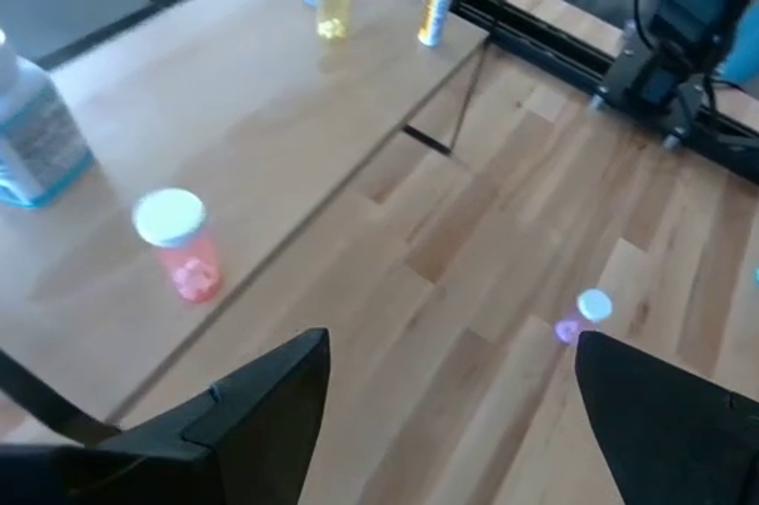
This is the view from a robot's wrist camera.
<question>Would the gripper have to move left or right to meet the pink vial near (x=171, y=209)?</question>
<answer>Left.</answer>
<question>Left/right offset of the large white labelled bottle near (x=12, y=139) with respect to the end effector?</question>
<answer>Left: 7.9 in.</answer>
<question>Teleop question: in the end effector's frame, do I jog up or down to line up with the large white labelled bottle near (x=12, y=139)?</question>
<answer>Up.</answer>
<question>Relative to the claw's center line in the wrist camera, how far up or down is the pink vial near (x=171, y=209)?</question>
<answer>Up: 0.5 in.</answer>
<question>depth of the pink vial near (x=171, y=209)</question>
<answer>~7.8 in.</answer>
